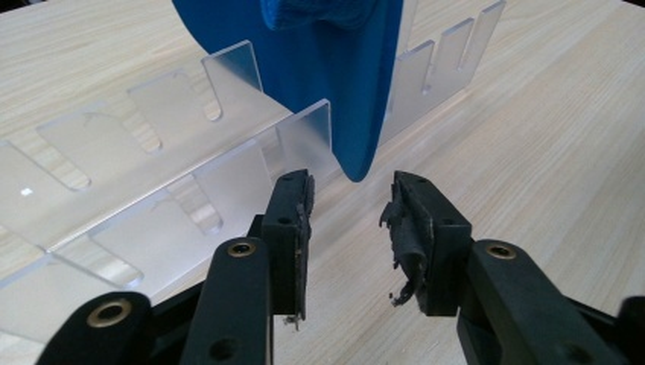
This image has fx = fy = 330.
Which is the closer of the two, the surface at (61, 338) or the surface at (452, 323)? the surface at (61, 338)
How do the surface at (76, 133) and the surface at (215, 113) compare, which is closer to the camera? the surface at (76, 133)
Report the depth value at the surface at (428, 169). 215 mm
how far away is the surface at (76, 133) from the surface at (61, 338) 129 mm
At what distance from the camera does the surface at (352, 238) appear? 187 mm
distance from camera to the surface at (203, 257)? 167 mm
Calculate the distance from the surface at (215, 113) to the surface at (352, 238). 112 mm
